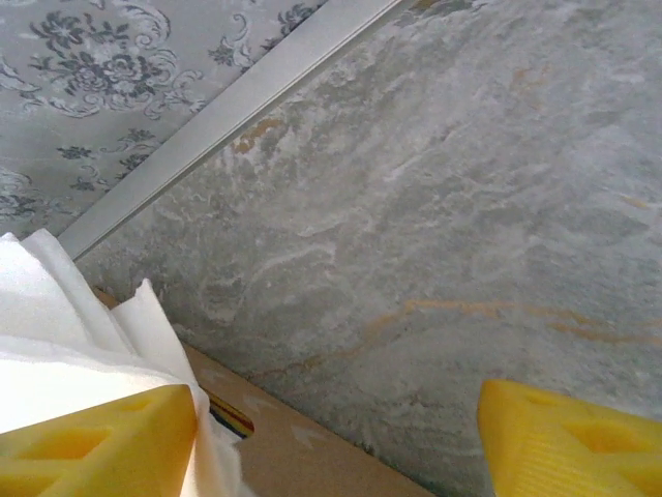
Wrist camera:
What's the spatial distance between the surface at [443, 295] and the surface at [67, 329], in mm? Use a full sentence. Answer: Measured point to point, the surface at [443, 295] and the surface at [67, 329] are 107 mm apart.
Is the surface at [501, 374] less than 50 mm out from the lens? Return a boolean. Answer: False
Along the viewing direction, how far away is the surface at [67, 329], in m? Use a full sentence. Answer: The range from the camera to the surface at [67, 329] is 0.112 m.
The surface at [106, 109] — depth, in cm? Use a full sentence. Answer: Along the camera's viewing axis, the surface at [106, 109] is 17.8 cm out.
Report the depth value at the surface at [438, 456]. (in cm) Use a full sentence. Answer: The range from the camera to the surface at [438, 456] is 11.9 cm.
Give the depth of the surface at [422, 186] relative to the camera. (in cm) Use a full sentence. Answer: The range from the camera to the surface at [422, 186] is 12.3 cm.
